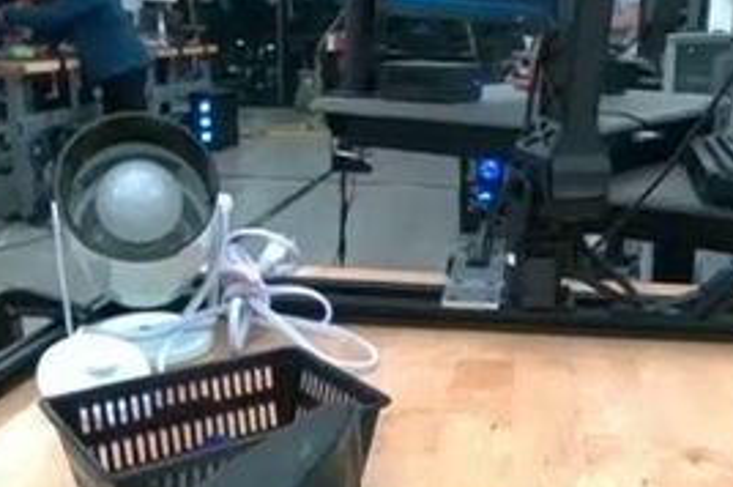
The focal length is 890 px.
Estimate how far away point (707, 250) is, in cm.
106.4
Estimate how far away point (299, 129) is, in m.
5.349
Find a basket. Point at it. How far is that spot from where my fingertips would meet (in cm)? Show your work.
Where the fingertips would meet: at (579, 432), depth: about 11.0 cm
Basket: at (151, 430), depth: about 51.5 cm
Ahead = object depth - fingertip depth = 51.5 - 11.0 = 40.5 cm
Right of the fingertips: about -21.1 cm
Down from the fingertips: about 7.1 cm
Straight-line distance = sqrt(ahead^2 + right^2 + down^2) = sqrt(40.5^2 + (-21.1)^2 + 7.1^2) = 46.2 cm
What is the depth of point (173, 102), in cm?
504.9
